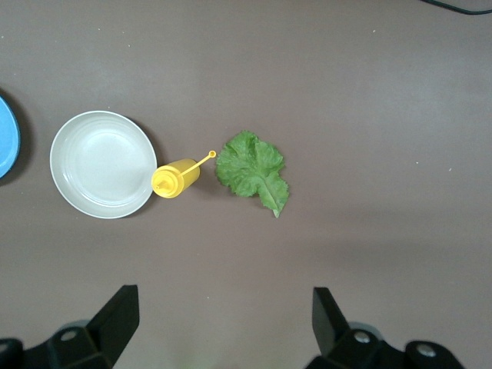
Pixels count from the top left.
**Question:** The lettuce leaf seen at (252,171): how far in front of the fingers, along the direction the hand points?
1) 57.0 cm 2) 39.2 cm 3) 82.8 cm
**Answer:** 2

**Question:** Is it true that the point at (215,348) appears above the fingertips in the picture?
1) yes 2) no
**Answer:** 2

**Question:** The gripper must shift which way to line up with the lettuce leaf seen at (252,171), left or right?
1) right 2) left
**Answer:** 1

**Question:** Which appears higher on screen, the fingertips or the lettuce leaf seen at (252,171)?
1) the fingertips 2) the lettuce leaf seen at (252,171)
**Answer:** 2

